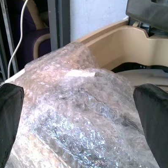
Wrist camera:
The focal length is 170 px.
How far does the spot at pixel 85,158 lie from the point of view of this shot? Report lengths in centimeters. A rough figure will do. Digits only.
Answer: 13
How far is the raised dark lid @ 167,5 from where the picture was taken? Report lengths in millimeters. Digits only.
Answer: 387
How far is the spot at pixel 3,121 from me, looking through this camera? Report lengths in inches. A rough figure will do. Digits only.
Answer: 3
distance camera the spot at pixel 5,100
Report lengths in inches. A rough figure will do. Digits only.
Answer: 3
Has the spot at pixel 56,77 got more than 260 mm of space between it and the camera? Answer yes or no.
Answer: No.
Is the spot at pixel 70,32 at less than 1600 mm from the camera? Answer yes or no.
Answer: Yes.
